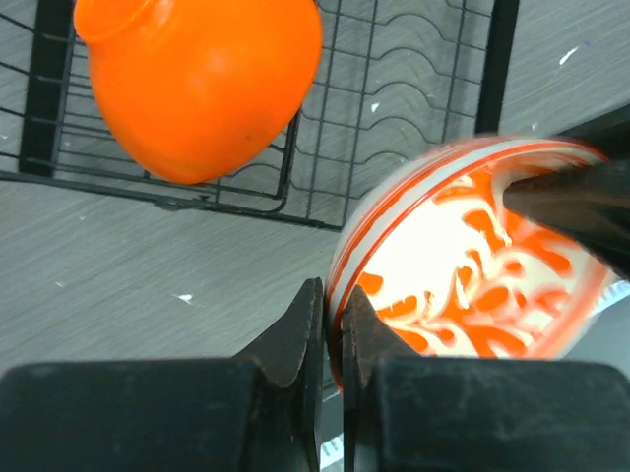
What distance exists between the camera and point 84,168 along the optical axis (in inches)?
16.61

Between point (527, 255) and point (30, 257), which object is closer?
point (527, 255)

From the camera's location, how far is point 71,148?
425 millimetres

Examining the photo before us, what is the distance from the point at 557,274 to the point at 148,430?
182 millimetres

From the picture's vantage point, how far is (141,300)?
441mm

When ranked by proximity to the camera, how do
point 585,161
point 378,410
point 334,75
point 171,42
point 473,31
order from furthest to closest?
point 473,31, point 334,75, point 171,42, point 585,161, point 378,410

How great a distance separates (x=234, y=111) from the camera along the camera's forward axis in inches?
6.57

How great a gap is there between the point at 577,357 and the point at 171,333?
46.7 centimetres

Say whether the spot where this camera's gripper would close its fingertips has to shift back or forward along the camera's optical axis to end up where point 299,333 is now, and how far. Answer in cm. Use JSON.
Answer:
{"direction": "back", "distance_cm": 5.7}

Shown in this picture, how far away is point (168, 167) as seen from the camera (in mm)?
187

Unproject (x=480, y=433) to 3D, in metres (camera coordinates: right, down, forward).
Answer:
(0.012, 0.014, 0.030)

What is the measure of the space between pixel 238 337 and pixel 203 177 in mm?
295

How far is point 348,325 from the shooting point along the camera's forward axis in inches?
3.91

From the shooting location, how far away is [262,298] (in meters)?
0.45

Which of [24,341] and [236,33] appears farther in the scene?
[24,341]

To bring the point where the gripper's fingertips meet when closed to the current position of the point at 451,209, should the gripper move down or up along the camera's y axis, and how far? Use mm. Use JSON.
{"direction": "up", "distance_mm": 29}

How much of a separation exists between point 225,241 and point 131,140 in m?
0.27

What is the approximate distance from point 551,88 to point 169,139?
1.501ft

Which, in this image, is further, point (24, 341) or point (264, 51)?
point (24, 341)

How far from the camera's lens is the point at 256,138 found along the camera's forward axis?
17.5 centimetres

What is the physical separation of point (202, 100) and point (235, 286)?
0.31m

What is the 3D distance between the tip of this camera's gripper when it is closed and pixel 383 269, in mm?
34

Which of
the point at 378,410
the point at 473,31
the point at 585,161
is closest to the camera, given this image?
the point at 378,410

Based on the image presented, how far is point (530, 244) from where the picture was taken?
6.85 inches

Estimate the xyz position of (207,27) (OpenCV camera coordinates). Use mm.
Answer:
(-39, -76, 157)

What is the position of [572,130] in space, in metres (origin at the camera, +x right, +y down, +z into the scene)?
(0.091, -0.038, 0.145)

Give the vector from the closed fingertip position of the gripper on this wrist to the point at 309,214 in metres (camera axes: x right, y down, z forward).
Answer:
(-0.011, -0.041, 0.292)
